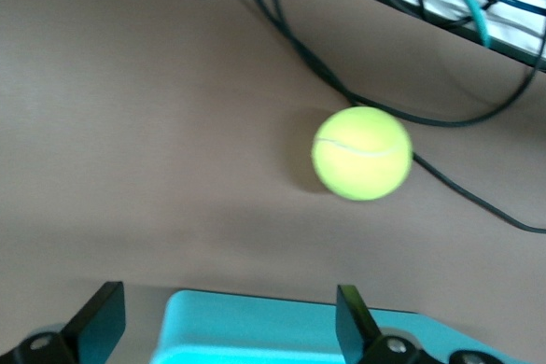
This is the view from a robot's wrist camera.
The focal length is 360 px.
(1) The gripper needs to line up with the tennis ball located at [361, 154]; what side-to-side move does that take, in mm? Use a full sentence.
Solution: The lateral move that lines the hand up with the tennis ball located at [361, 154] is 79 mm to the right.
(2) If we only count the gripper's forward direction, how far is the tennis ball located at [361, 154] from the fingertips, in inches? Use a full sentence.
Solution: Along the tool axis, the tennis ball located at [361, 154] sits beyond the tool tip by 2.9 in.
